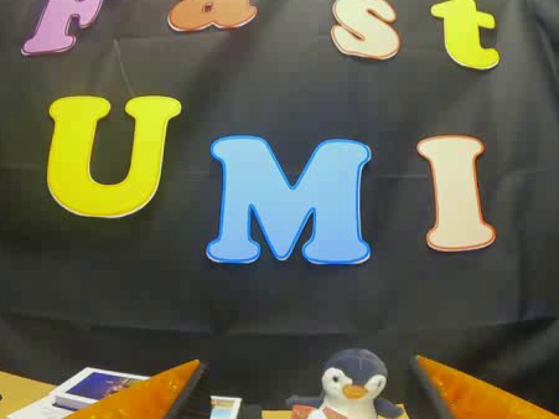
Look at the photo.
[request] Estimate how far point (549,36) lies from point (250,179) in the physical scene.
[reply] Approx. 97.5 centimeters
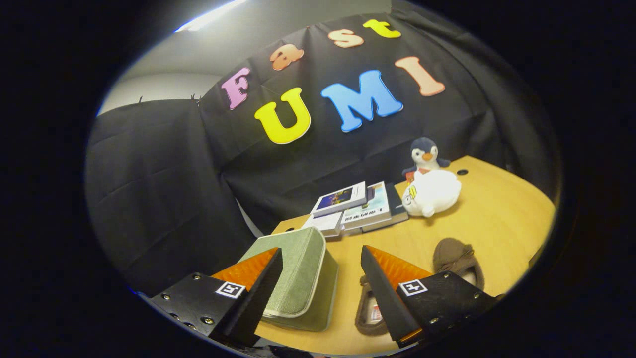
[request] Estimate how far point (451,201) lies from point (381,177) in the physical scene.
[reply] Approx. 49.5 centimeters
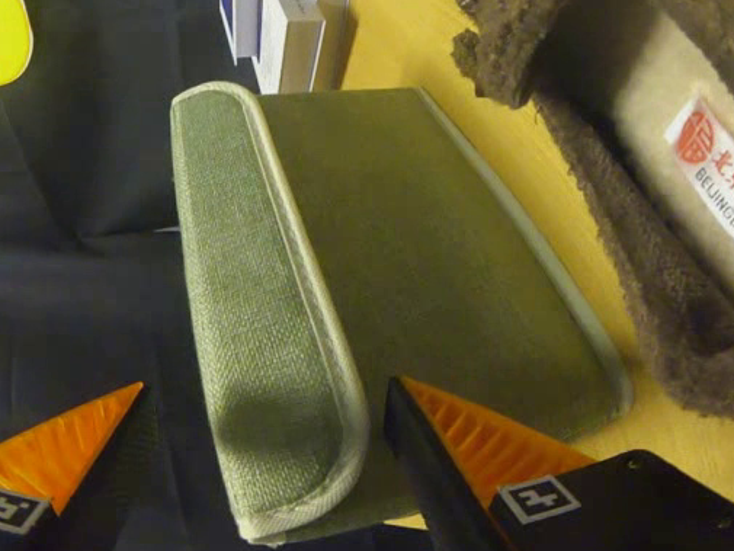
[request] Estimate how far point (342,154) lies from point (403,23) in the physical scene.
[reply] Approx. 18.0 centimeters
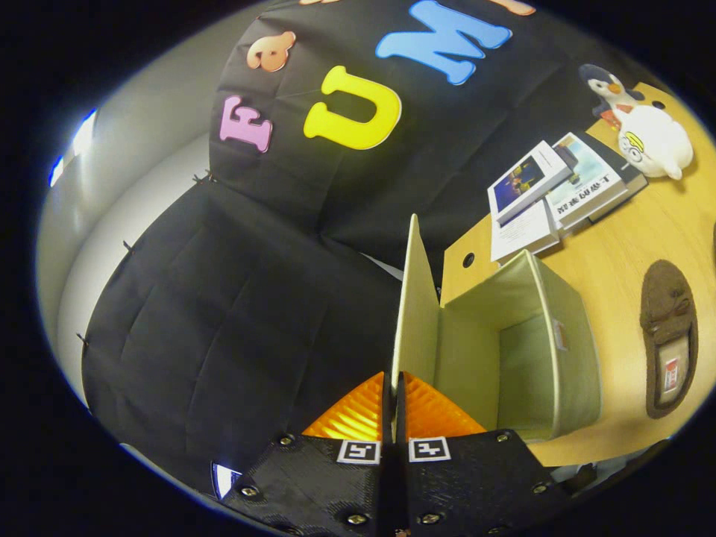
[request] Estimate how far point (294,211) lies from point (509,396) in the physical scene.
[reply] Approx. 110.0 centimeters
